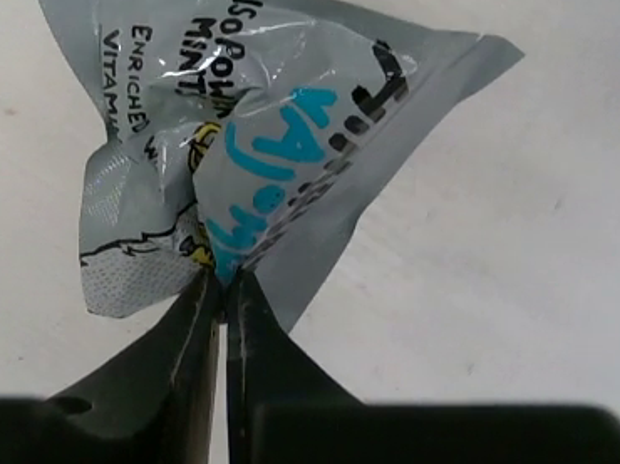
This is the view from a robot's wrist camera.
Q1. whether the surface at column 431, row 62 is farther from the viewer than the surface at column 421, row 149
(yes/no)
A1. No

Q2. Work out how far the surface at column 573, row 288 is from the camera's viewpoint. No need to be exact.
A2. Close to 235 mm.

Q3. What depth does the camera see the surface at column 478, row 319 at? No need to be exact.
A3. 241 mm from the camera.

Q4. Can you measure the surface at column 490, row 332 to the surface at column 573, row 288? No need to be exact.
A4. Looks like 32 mm.

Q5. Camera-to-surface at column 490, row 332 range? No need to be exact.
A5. It's about 242 mm away.

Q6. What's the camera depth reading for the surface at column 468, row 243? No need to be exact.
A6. It's 231 mm away.

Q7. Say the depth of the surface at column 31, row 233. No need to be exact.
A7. 238 mm, roughly.

